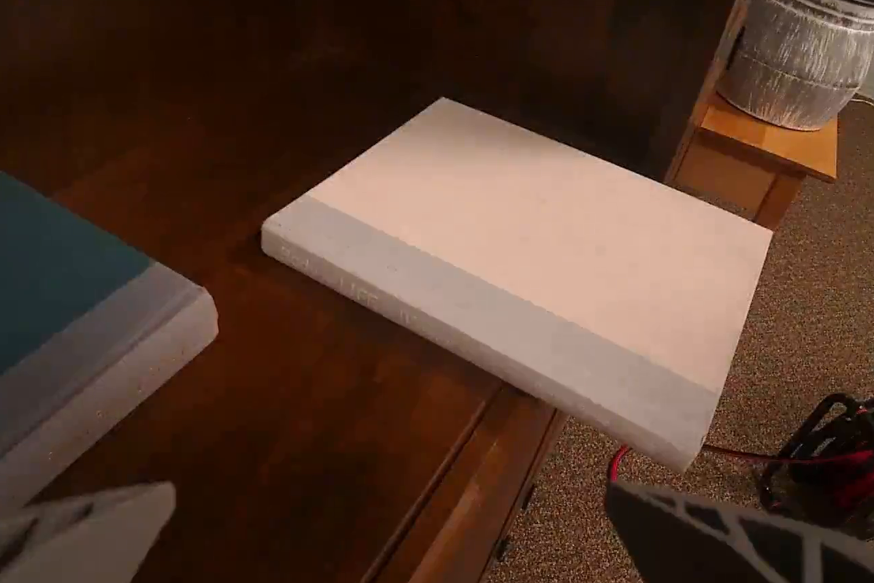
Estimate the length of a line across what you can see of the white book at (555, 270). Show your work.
Actual size ~ 23.5 cm
Opposite edges: (341, 169), (733, 354)
Apparent size = sqrt((733 - 341)**2 + (354 - 169)**2) = 433 px
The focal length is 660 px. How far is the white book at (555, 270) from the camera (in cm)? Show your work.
Distance = focal length * actual size / apparent size = 660 * 23.5 / 433 = 35.8 cm
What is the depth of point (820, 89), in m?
1.132
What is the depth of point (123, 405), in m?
0.275
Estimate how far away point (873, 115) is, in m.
2.420
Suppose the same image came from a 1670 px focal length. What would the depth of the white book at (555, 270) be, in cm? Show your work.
Distance = focal length * actual size / apparent size = 1670 * 23.5 / 433 = 90.6 cm
